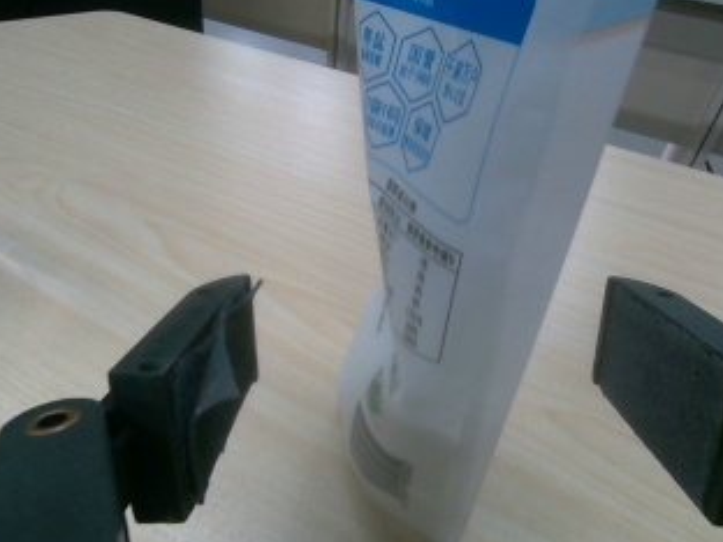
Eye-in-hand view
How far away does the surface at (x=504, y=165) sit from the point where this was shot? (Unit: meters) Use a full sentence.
The surface at (x=504, y=165) appears at a camera distance of 0.078 meters.
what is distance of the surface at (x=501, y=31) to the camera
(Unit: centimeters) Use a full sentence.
Seen from the camera, the surface at (x=501, y=31) lies at a depth of 6.9 centimeters.
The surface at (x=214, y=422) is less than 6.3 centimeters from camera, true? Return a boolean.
false
